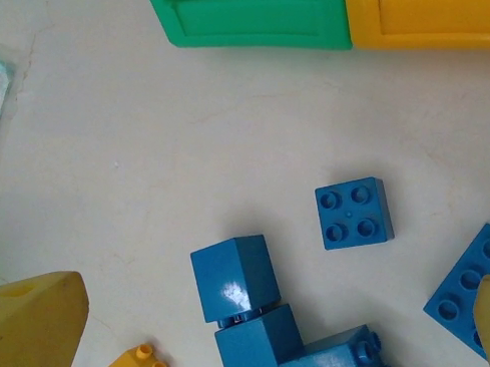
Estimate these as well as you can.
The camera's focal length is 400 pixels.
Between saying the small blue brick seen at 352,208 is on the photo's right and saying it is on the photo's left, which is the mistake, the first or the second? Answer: the second
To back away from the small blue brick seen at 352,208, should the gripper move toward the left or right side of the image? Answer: left
